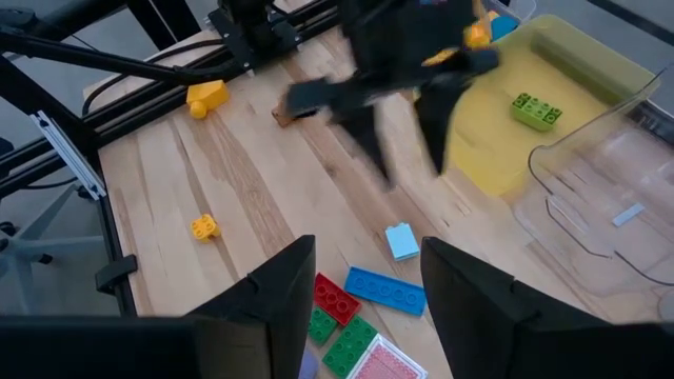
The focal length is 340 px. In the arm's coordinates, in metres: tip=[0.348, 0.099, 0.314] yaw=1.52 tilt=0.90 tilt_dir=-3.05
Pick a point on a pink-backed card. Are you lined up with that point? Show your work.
Pink-backed card: at (390, 361)
Going straight down, the gripper lands at: (396, 346)
Gap right in the picture ≈ -0.008 m
Gap up in the picture ≈ -0.015 m
Picture right, in the arm's axes = (cos(yaw), sin(yaw)) = (cos(1.52), sin(1.52)) = (0.051, 0.999)
Picture up, in the arm's axes = (-sin(yaw), cos(yaw)) = (-0.999, 0.051)
Move = gap right * picture right + gap up * picture up = -0.008 * (0.051, 0.999) + (-0.015) * (-0.999, 0.051) = (0.015, -0.009) m
Goal = tip + move = (0.348, 0.099) + (0.015, -0.009) = (0.363, 0.090) m
Distance to move = sqrt(0.015^2 + (-0.009)^2) = 0.017 m
Lined up (within 0.02 m)? 0.017 < 0.02, so yes
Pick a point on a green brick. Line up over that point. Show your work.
Green brick: at (342, 356)
Going straight down, the gripper lands at: (396, 346)
Gap right in the picture ≈ -0.060 m
Gap up in the picture ≈ -0.010 m
Picture right, in the arm's axes = (cos(yaw), sin(yaw)) = (cos(1.52), sin(1.52)) = (0.051, 0.999)
Picture up, in the arm's axes = (-sin(yaw), cos(yaw)) = (-0.999, 0.051)
Move = gap right * picture right + gap up * picture up = -0.060 * (0.051, 0.999) + (-0.010) * (-0.999, 0.051) = (0.007, -0.060) m
Goal = tip + move = (0.348, 0.099) + (0.007, -0.060) = (0.355, 0.039) m
Distance to move = sqrt(0.007^2 + (-0.060)^2) = 0.060 m
Lined up before moving (within 0.02 m)? 0.060 >= 0.02, so no
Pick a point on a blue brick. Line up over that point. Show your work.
Blue brick: at (375, 287)
Going straight down, the gripper lands at: (396, 346)
Gap right in the picture ≈ -0.020 m
Gap up in the picture ≈ 0.065 m
Picture right, in the arm's axes = (cos(yaw), sin(yaw)) = (cos(1.52), sin(1.52)) = (0.051, 0.999)
Picture up, in the arm's axes = (-sin(yaw), cos(yaw)) = (-0.999, 0.051)
Move = gap right * picture right + gap up * picture up = -0.020 * (0.051, 0.999) + 0.065 * (-0.999, 0.051) = (-0.066, -0.017) m
Goal = tip + move = (0.348, 0.099) + (-0.066, -0.017) = (0.282, 0.082) m
Distance to move = sqrt((-0.066)^2 + (-0.017)^2) = 0.068 m
Lined up before moving (within 0.02 m)? 0.068 >= 0.02, so no
